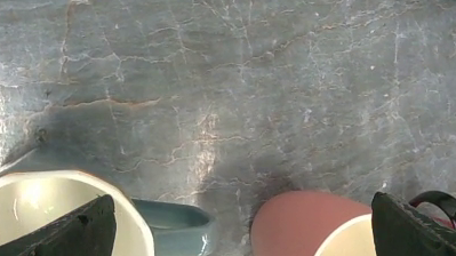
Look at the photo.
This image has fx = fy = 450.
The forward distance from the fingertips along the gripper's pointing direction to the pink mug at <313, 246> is 3.3 centimetres.
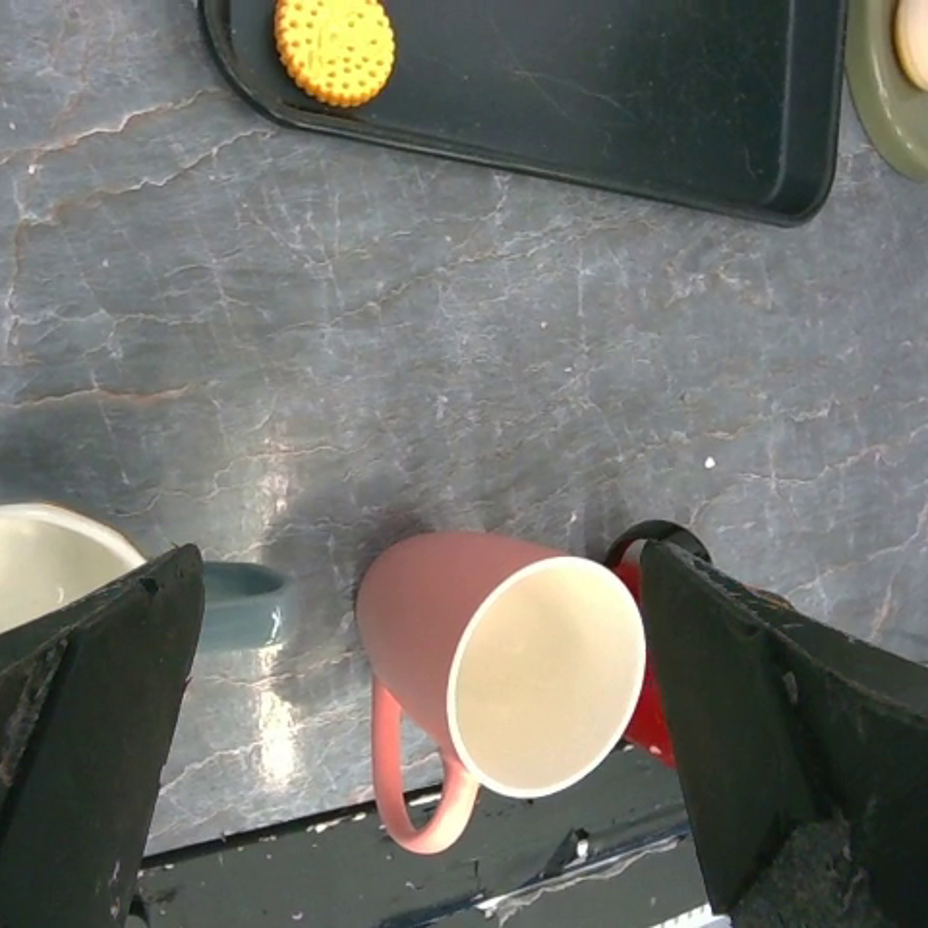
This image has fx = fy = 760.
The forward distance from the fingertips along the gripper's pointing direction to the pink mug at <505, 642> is 6.0 centimetres.
